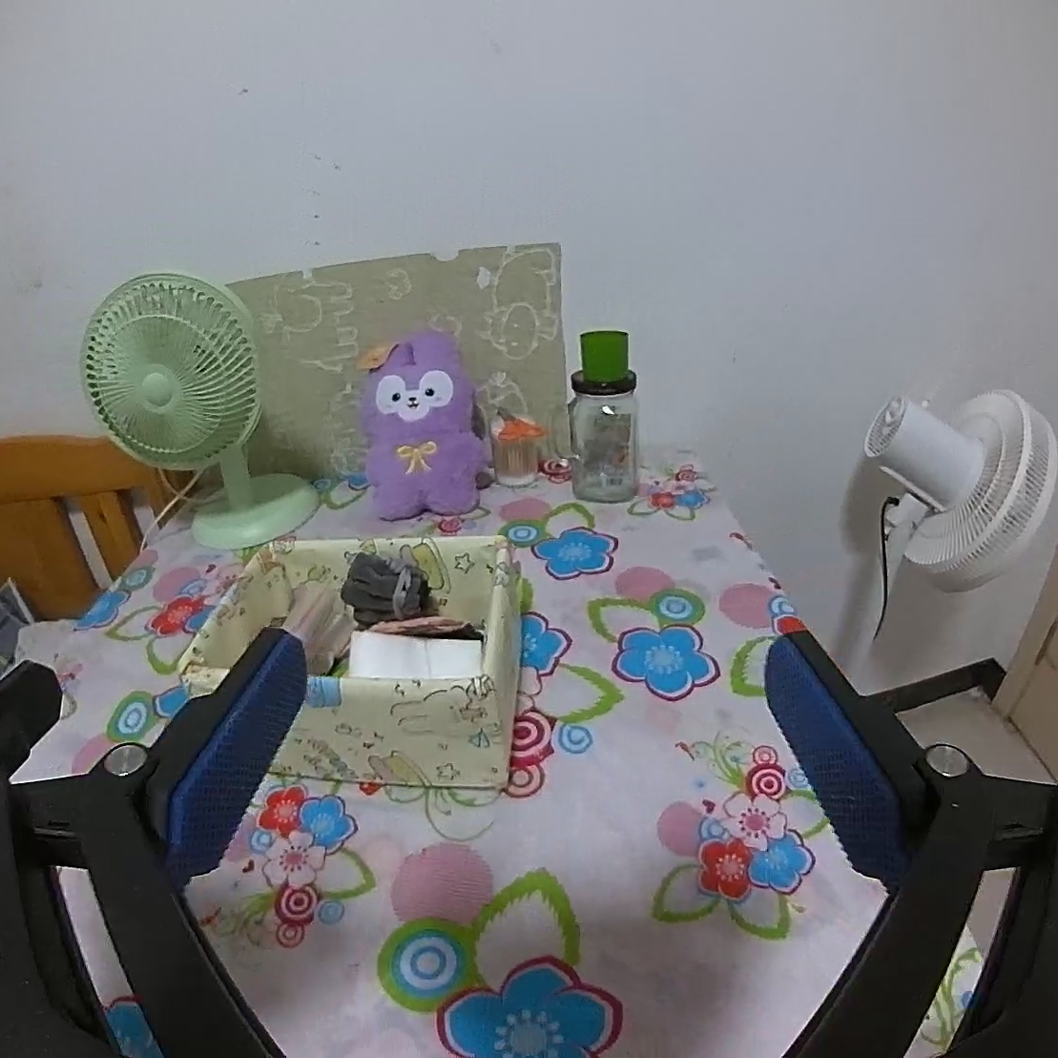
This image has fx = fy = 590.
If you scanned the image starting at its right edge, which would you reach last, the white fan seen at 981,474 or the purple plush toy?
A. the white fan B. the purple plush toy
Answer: B.
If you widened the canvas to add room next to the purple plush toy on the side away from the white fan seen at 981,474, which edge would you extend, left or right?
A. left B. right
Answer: A.
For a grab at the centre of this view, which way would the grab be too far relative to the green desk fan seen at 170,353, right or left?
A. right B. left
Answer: A.
